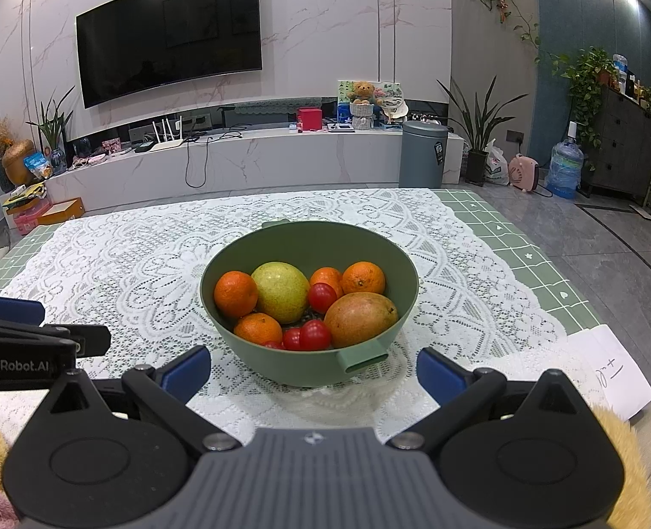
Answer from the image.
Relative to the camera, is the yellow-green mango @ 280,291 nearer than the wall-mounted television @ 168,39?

yes

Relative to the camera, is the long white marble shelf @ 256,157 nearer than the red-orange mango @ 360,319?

no

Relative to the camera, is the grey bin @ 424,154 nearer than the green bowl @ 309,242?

no

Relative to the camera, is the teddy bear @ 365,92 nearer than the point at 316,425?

no

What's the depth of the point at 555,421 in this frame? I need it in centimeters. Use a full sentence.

The distance from the camera to the point at 555,421 is 5.2 centimeters.

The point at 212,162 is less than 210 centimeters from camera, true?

yes

